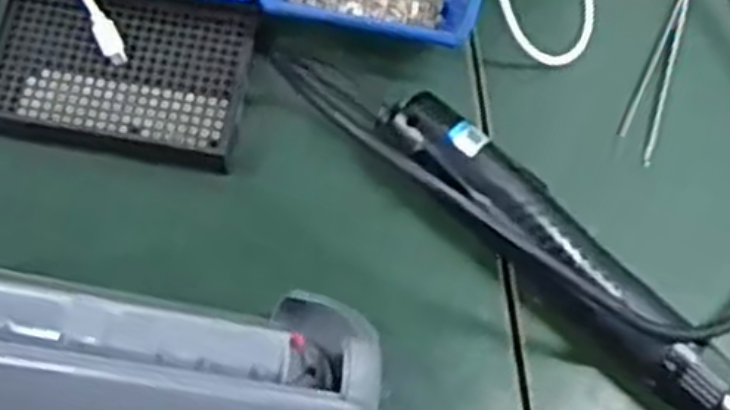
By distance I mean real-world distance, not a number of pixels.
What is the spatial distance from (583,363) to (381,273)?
0.11 meters

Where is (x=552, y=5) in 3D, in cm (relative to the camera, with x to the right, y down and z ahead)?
(10.2, -11.0, 58.3)

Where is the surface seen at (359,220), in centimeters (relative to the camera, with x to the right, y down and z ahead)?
(-0.4, 0.8, 53.9)

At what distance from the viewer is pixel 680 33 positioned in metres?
0.58

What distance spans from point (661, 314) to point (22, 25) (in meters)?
0.35

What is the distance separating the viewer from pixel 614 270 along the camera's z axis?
508mm

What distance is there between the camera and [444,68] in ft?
1.86

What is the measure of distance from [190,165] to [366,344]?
0.15m

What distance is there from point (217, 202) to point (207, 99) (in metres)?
0.05

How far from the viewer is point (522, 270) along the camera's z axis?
0.54m

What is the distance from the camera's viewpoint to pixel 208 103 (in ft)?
1.77

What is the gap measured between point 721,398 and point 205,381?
0.24 m

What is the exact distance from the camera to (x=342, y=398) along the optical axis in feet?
1.42

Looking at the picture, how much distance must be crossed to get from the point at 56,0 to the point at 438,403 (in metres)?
0.29

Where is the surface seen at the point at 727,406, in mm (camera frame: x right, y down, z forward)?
(162, 90, 495)

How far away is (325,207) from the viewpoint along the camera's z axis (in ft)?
1.77

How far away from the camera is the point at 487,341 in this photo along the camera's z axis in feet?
1.73

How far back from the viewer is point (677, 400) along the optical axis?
0.50 meters
